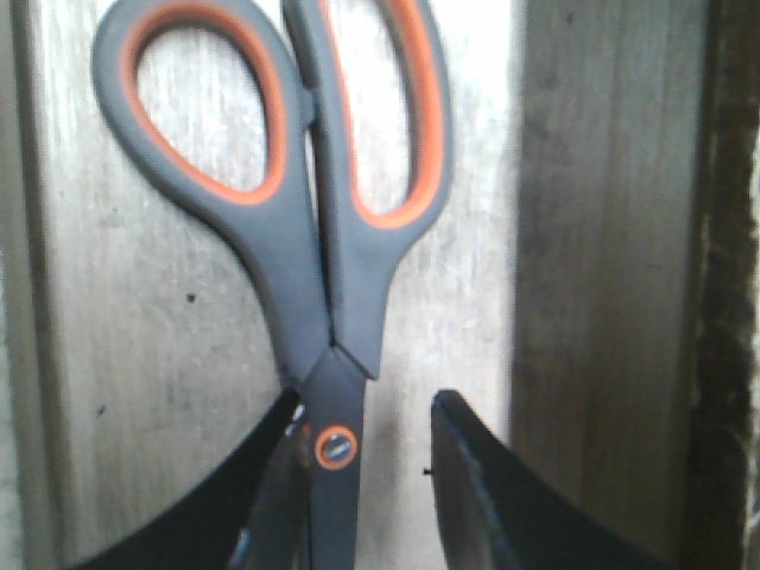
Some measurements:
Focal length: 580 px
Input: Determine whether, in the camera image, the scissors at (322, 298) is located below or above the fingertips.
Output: Above
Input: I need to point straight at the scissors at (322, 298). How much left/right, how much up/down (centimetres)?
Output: Left: 1.5 cm and up: 1.8 cm
